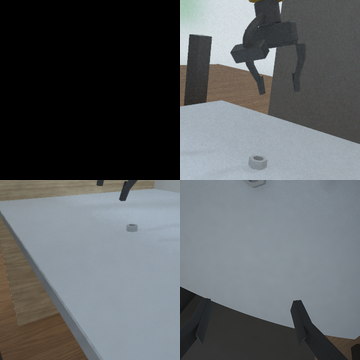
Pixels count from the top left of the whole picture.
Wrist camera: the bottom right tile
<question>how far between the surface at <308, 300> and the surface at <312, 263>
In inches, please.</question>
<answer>2.9 in</answer>
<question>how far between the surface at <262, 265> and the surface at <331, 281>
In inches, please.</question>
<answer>4.5 in</answer>
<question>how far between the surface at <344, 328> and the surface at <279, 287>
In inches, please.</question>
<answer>7.9 in</answer>
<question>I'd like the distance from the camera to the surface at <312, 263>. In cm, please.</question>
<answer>17.9 cm</answer>
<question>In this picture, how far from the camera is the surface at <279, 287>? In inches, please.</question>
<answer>8.4 in</answer>
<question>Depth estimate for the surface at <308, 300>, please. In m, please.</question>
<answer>0.218 m</answer>
